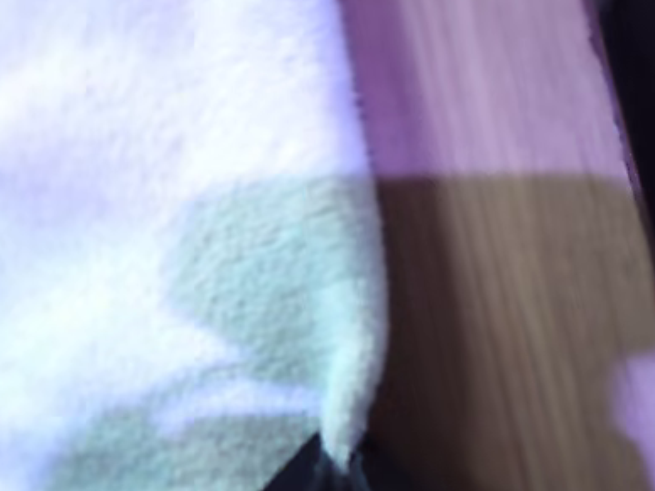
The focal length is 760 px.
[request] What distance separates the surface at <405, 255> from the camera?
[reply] Around 5.4 inches.
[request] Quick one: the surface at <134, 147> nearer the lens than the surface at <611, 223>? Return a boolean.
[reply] False
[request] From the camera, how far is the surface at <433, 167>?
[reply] Around 5.4 inches.
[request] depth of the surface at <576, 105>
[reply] Around 5.1 inches.
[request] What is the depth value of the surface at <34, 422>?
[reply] Around 5.7 inches.
